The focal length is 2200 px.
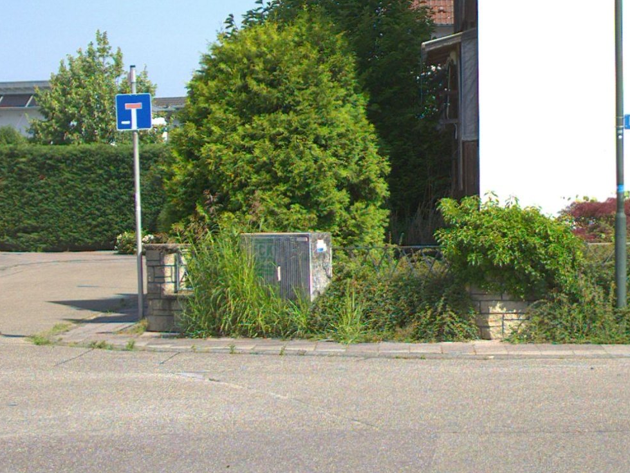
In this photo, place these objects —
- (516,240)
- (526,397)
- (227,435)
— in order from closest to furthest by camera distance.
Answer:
(227,435) < (526,397) < (516,240)

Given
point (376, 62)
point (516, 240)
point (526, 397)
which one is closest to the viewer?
point (526, 397)

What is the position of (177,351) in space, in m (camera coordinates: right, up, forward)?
(-1.39, -1.16, 22.46)

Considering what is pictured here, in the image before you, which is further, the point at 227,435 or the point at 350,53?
the point at 350,53

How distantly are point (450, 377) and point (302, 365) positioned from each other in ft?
6.16

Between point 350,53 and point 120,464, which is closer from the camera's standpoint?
point 120,464

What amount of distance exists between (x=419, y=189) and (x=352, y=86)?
4.83m

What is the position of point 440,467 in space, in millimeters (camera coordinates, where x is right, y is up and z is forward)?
(684, -1249, 12009)

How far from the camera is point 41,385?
58.2 ft

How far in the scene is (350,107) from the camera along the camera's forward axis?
95.7ft

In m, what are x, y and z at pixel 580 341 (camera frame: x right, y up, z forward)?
(2.60, -1.02, 21.52)

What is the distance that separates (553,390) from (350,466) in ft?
17.0

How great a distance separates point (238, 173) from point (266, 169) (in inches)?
15.1

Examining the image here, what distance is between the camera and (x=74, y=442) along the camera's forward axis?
1343 centimetres

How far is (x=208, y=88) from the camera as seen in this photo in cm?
3024

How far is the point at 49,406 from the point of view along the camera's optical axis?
15933 mm

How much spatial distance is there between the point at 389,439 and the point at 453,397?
124 inches

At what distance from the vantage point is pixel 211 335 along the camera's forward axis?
2405cm

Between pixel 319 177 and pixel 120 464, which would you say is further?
pixel 319 177

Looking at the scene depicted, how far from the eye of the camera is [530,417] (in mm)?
14539

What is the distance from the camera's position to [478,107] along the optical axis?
96.0 feet

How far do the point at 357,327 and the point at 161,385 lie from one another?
209 inches

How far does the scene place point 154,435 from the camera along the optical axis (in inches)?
549
